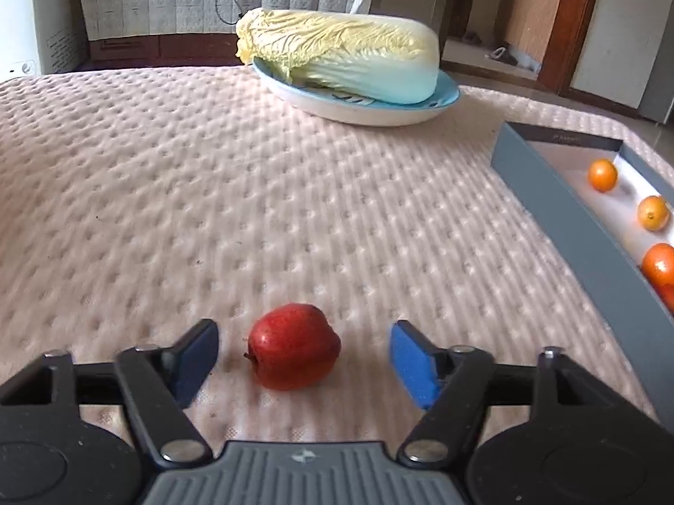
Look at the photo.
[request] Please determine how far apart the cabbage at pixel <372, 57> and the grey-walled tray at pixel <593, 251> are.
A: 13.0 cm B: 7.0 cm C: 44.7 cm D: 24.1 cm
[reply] D
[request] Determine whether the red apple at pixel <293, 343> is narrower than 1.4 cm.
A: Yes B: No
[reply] B
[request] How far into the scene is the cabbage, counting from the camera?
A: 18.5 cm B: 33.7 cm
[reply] B
